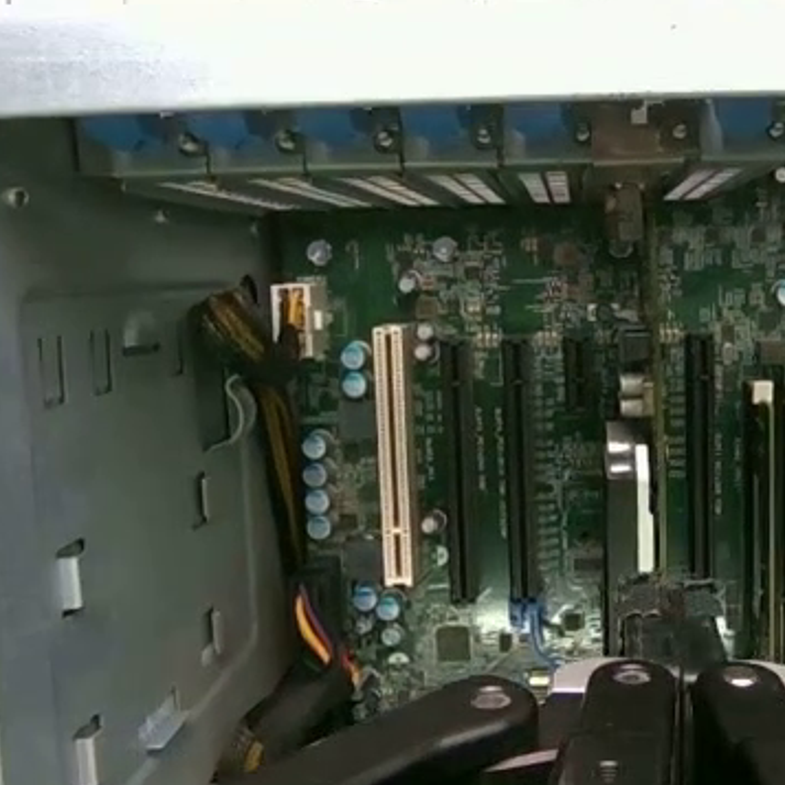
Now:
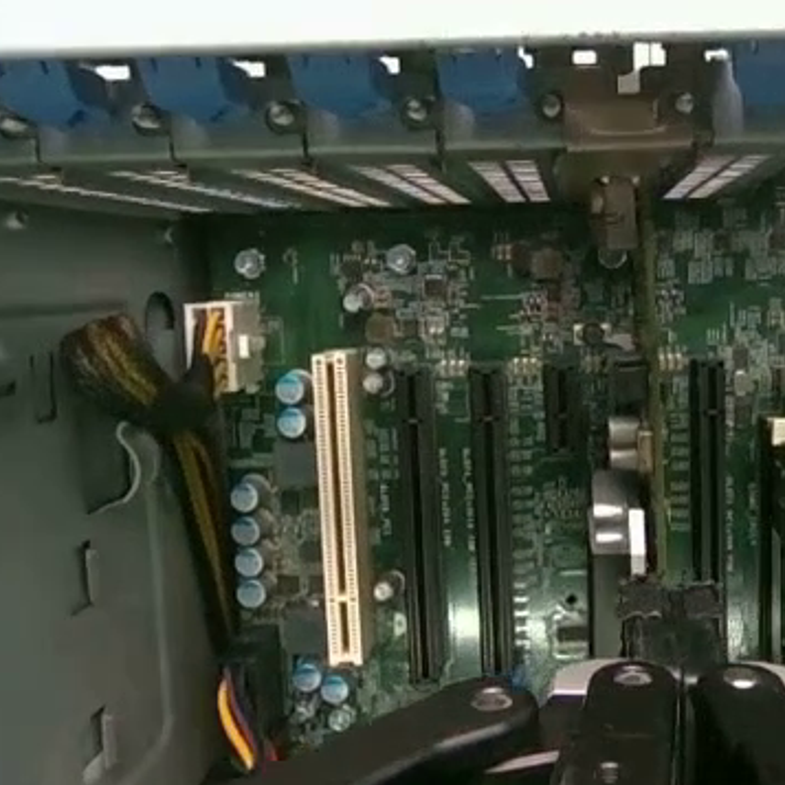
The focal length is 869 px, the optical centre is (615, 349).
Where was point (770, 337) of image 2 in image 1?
[752, 315]
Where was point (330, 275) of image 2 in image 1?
[386, 262]
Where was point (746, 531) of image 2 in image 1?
[732, 479]
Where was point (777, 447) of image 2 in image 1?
[756, 405]
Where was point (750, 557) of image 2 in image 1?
[736, 501]
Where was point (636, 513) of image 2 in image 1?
[642, 448]
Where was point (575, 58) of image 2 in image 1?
[601, 106]
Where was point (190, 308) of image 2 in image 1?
[275, 288]
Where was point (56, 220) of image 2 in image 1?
[184, 216]
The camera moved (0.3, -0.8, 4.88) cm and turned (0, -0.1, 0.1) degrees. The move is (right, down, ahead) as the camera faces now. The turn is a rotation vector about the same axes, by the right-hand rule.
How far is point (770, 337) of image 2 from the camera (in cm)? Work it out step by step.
Match in image 1: (752, 315)
Lens distortion: small
With the camera's turn undone = (752, 315) rotated by (0, 0.1, -0.1) degrees = (753, 315)
Shift in y = 315 - 337 = -22 px
Pixels from centre = 315 - 349 = -34 px
Depth = (focal length * move down - pixels from centre * move ahead) / shift = (869 * (-0.8) - (-34) * 4.88) / (-22) = (-695.2 - (-165.92)) / (-22) = -529.28 / (-22) = 24.1 cm
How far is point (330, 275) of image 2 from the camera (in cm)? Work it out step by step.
Match in image 1: (386, 262)
Lens distortion: small
With the camera's turn undone = (386, 262) rotated by (0, 0.1, -0.1) degrees = (387, 262)
Shift in x = 387 - 330 = 57 px
Pixels from centre = 387 - 615 = -228 px
Depth = (focal length * move right - pixels from centre * move ahead) / shift = (869 * 0.3 - (-228) * 4.88) / 57 = (260.7 - (-1112.64)) / 57 = 1373.34 / 57 = 24.1 cm
